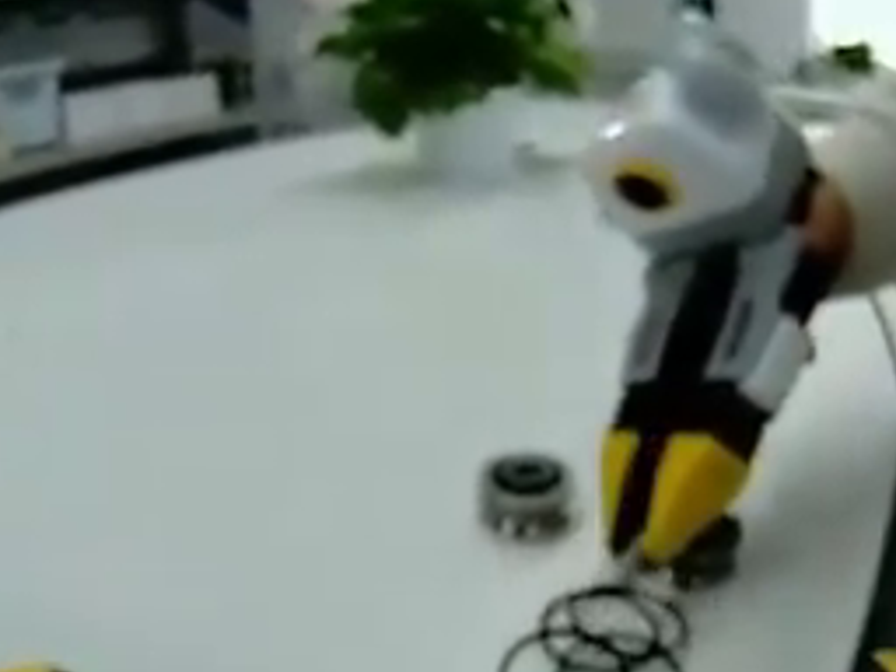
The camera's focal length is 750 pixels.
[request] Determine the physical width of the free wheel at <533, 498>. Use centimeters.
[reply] Just about 3.8 centimeters.
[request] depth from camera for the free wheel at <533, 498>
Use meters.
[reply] 0.298 meters or so.
